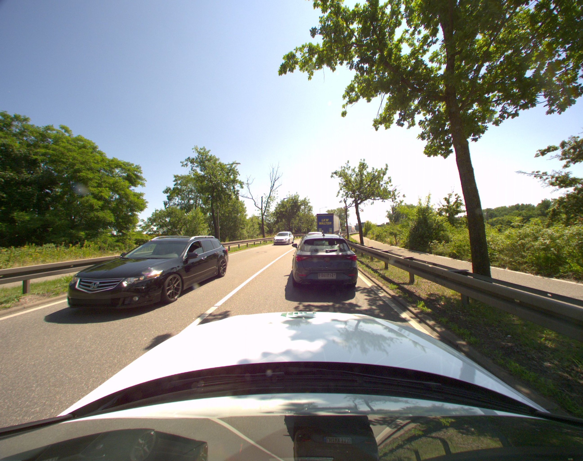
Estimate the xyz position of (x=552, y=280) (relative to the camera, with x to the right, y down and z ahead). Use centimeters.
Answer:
(620, 123, 527)

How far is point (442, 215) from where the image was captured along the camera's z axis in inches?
715

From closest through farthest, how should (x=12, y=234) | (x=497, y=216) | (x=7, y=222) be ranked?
(x=497, y=216) → (x=12, y=234) → (x=7, y=222)

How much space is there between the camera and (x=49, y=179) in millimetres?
17338

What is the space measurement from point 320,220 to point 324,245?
91.0ft

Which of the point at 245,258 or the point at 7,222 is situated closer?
the point at 245,258

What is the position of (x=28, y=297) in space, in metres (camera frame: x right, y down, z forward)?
(-5.80, 1.47, 4.73)

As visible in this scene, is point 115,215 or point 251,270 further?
point 115,215

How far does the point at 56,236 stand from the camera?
52.0 feet

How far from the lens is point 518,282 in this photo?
5.32 meters

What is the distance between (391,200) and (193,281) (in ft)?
40.3

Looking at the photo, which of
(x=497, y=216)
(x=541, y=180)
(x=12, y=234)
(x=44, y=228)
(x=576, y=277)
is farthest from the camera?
(x=44, y=228)

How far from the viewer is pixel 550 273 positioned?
5753 mm

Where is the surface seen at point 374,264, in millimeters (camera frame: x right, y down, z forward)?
(3171, 1382, 8759)

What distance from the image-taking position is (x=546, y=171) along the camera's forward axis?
11012 millimetres

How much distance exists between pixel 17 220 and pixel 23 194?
2800mm

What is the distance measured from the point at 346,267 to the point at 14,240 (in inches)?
944

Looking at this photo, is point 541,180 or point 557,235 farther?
point 541,180

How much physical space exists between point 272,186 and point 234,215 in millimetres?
6343

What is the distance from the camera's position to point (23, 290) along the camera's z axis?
214 inches

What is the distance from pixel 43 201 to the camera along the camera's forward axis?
17.1 meters

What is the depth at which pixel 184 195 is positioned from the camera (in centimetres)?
4059

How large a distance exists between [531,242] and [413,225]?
23.9 feet
